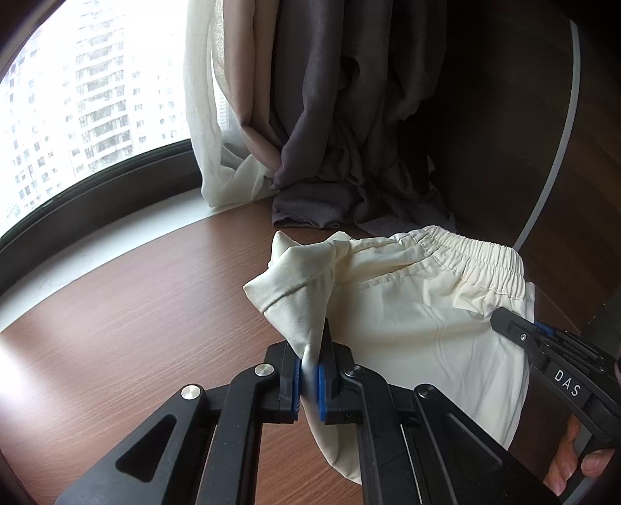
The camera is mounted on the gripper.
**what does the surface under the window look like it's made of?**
it looks like reddish-brown wood, or something with a wood-grain finish.

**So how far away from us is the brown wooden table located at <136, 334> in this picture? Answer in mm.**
Approximately 201 mm.

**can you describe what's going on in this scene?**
a black gripper is pinching a cream-colored garment with a gathered elastic waistband, while a second gripper marked "das" holds its other side. they're over a brown wood-look surface next to a window with curtains. tall buildings are visible outside.

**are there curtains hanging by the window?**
yes, there are.

